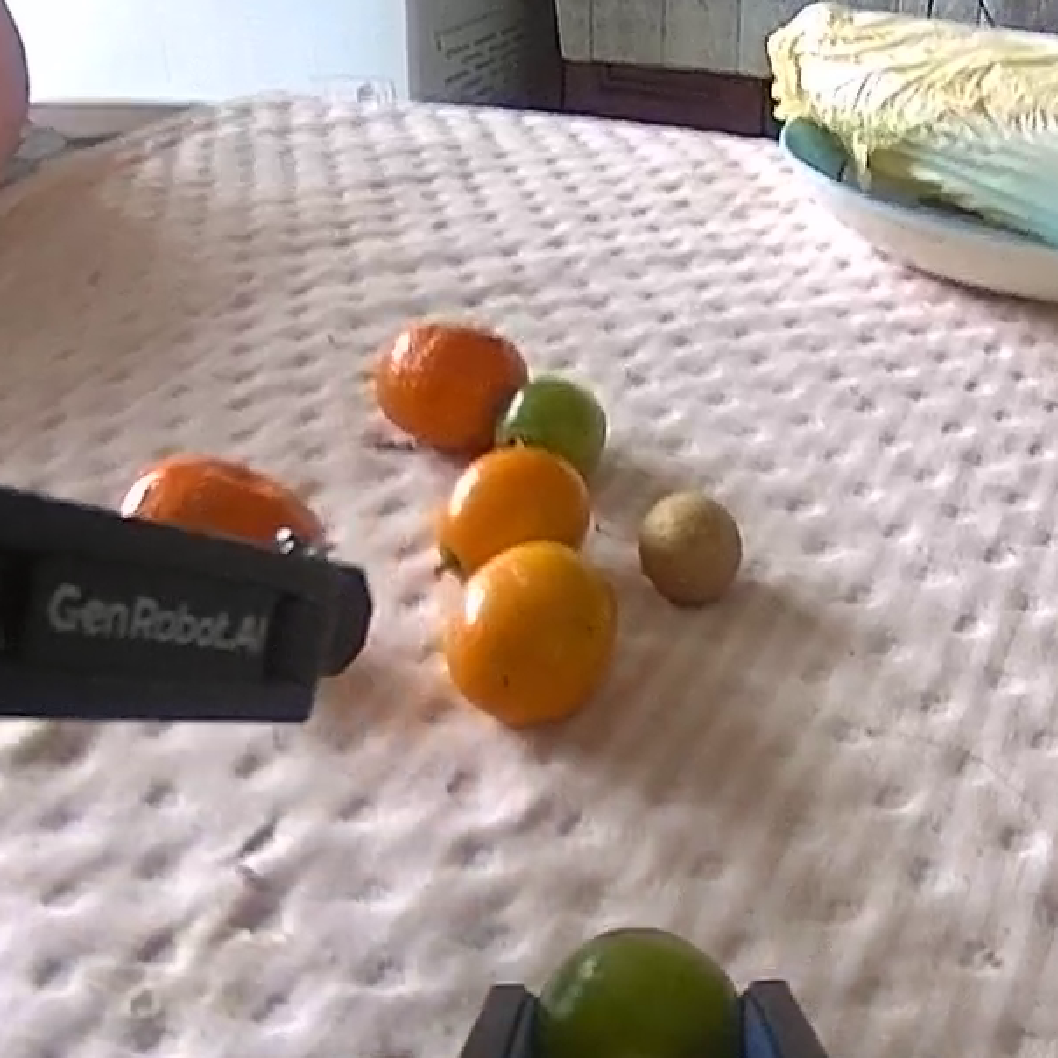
The gripper's maximum opening is 5 centimetres. Is the orange fruit at [535, 629] too wide to go between the fingers? (yes/no)
No

To get the orange fruit at [535, 629] onto the plate at [962, 249], is the required image direction down or up?
Up

depth check: moving the orange fruit at [535, 629] to the plate at [962, 249], does it go closer to the camera or farther from it?
Farther

